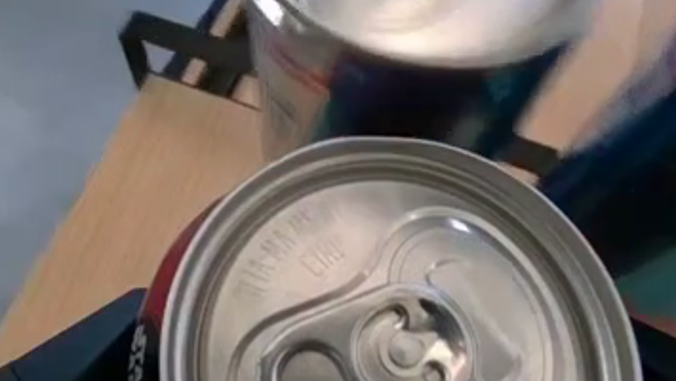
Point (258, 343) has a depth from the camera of 7.5cm.
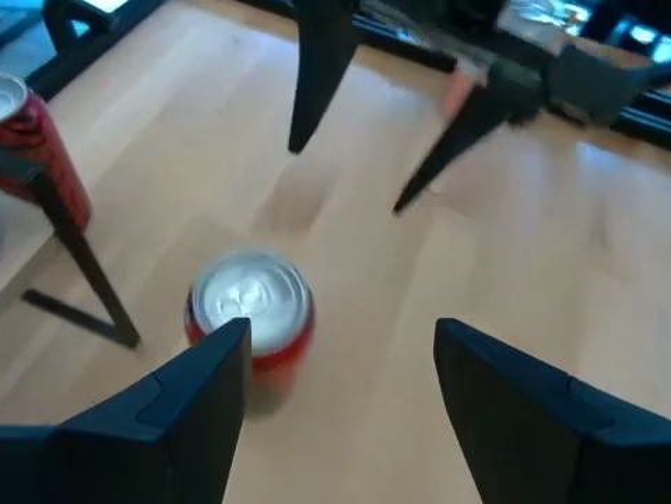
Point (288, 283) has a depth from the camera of 22.0cm.
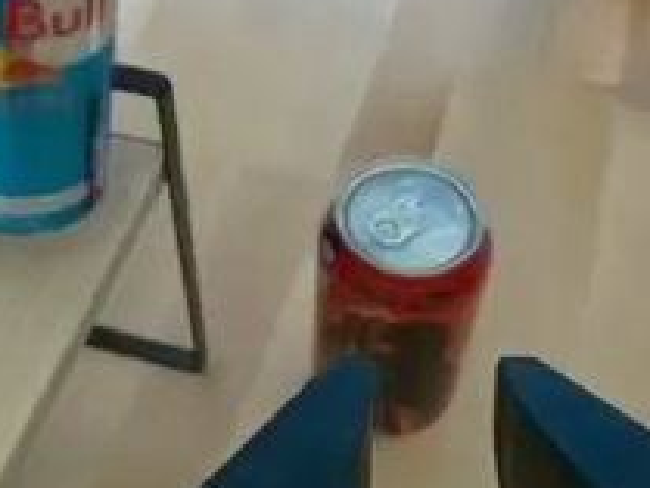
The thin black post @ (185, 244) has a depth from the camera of 39.1cm.
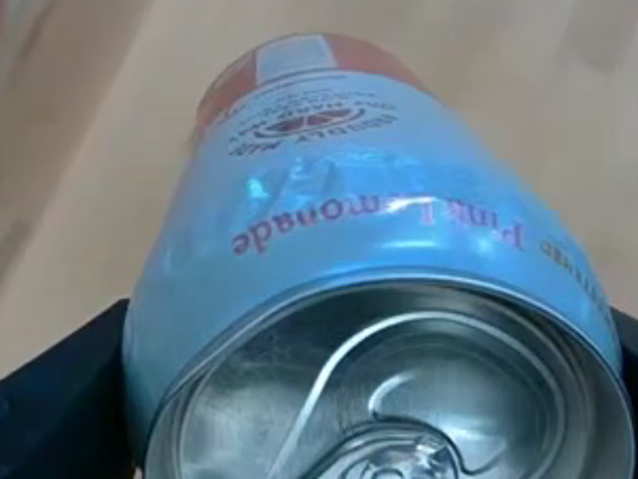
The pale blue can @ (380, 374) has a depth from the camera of 8.5cm.
